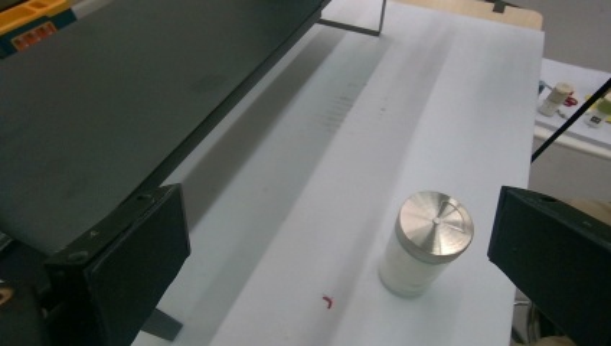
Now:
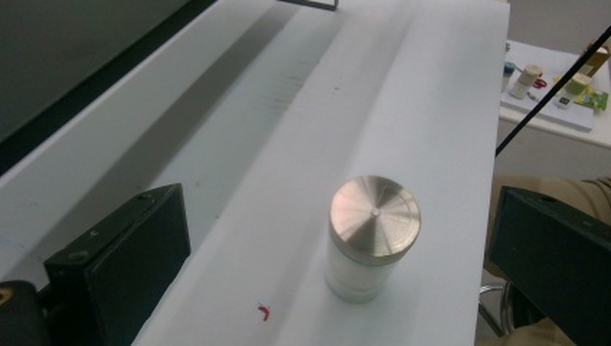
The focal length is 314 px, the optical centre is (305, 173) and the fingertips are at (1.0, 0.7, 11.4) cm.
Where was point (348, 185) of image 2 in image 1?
[414, 198]
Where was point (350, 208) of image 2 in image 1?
[415, 215]
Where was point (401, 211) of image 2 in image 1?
[457, 221]
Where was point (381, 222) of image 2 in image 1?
[440, 229]
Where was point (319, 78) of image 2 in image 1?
[366, 99]
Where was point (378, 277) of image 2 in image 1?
[432, 275]
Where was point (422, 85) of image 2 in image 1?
[462, 107]
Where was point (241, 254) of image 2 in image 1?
[306, 252]
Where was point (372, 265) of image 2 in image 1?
[430, 263]
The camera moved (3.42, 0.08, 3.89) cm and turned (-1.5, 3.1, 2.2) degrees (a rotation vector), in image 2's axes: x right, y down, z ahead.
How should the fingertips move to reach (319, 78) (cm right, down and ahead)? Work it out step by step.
In image 1: (366, 99)
Lens distortion: small
With the camera's turn undone = (366, 99) rotated by (1.5, -3.1, -2.2) degrees = (346, 89)
Parallax in x = 346 - 319 = 27 px
Pixels from centre = 346 - 305 = 41 px
Depth = (focal length · move right - pixels from centre · move ahead) / parallax = (314 · 3.42 - 41 · 3.89) / 27 = (1073.88 - 159.49) / 27 = 914.39 / 27 = 33.9 cm
Right of the camera = (x - centre x) · depth / focal length = (319 - 305) · 33.9 / 314 = 1.5 cm
Down from the camera = (y - centre y) · depth / focal length = (78 - 173) · 33.9 / 314 = -10.3 cm
Offset = (right, down, depth) - fingertips = (1.5, -10.3, 33.9) - (1.0, 0.7, 11.4) = (0.5, -11.0, 22.5) cm
If I closed now, would that point be between the fingertips? no
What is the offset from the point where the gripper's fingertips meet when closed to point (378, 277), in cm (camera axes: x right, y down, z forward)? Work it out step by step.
In image 1: (432, 275)
Lens distortion: small
With the camera's turn undone = (432, 275) rotated by (1.5, -3.1, -2.2) degrees = (415, 260)
Parallax in x = 415 - 378 = 37 px
Pixels from centre = 415 - 305 = 110 px
Depth = (focal length · move right - pixels from centre · move ahead) / parallax = (314 · 3.42 - 110 · 3.89) / 37 = (1073.88 - 427.9) / 37 = 645.98 / 37 = 17.5 cm
Right of the camera = (x - centre x) · depth / focal length = (378 - 305) · 17.5 / 314 = 4.1 cm
Down from the camera = (y - centre y) · depth / focal length = (277 - 173) · 17.5 / 314 = 5.8 cm
Offset = (right, down, depth) - fingertips = (4.1, 5.8, 17.5) - (1.0, 0.7, 11.4) = (3.1, 5.1, 6.1) cm
If I closed now, would that point be between the fingertips? no
